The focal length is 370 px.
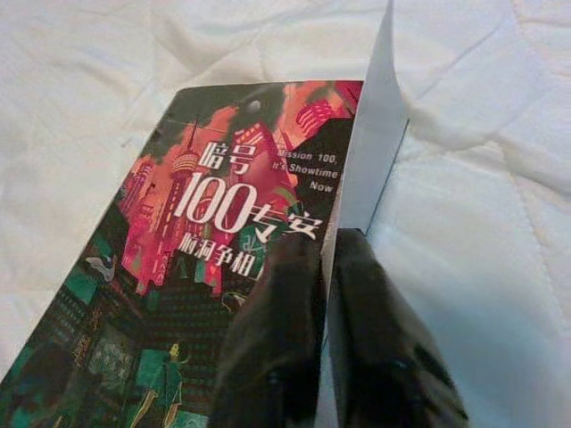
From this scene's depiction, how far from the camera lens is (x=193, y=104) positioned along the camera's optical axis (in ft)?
0.660

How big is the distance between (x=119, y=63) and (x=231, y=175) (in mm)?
176

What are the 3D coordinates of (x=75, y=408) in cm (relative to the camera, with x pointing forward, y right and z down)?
(15.3, -9.0, 8.2)

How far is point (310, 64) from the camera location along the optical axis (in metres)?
0.186

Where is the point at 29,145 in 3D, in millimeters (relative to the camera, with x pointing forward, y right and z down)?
(291, -209, -56)

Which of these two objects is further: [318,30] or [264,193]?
[318,30]

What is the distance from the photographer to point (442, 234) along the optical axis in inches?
5.33

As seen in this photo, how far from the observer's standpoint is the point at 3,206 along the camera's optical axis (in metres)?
0.281

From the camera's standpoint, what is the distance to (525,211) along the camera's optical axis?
12.8cm

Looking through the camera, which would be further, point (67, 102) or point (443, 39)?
point (67, 102)

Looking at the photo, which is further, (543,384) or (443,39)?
(443,39)

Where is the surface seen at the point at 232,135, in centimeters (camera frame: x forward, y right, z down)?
(17.3, -2.7, -3.8)

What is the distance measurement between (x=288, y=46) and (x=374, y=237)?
0.392 ft

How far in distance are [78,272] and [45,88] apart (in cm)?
20.9

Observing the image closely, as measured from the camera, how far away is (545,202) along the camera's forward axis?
12.6cm

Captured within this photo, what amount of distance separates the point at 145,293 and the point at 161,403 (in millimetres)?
46

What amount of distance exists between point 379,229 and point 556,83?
0.282 ft

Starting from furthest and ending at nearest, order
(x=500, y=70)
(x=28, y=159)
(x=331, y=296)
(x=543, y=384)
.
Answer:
1. (x=28, y=159)
2. (x=500, y=70)
3. (x=543, y=384)
4. (x=331, y=296)

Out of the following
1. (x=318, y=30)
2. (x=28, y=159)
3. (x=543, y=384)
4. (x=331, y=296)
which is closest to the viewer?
(x=331, y=296)

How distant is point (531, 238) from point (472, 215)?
20 millimetres

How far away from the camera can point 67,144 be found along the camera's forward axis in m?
0.268

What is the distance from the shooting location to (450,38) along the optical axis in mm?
160

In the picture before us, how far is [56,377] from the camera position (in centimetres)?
16.7
